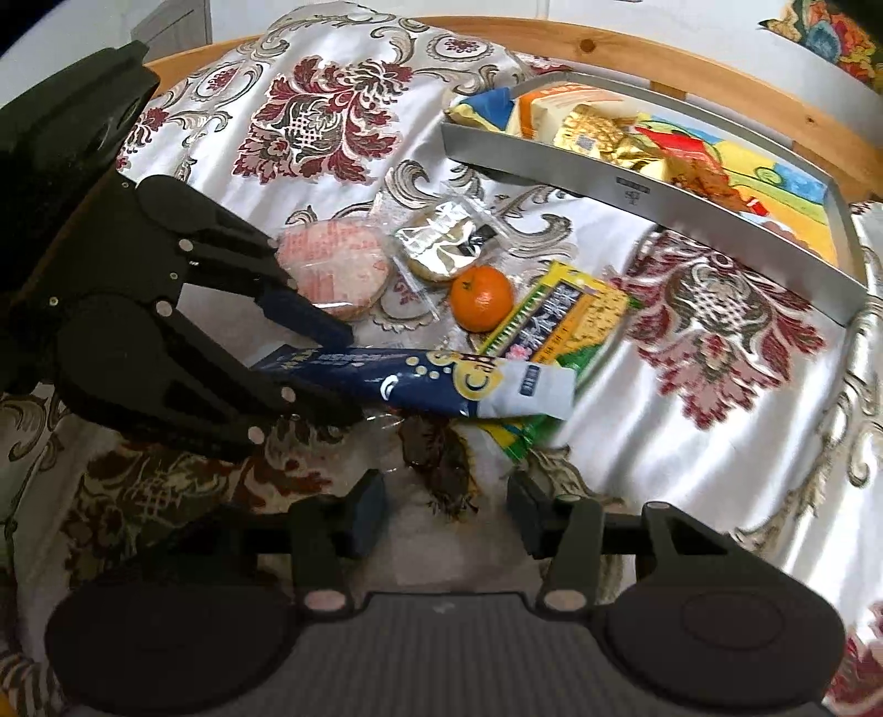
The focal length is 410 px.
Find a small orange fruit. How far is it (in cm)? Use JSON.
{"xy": [479, 294], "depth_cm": 21.1}
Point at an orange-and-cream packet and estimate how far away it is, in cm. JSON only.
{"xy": [538, 115], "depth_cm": 25.2}
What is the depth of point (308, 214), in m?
0.262
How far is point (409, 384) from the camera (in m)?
0.171
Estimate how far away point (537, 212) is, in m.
0.256
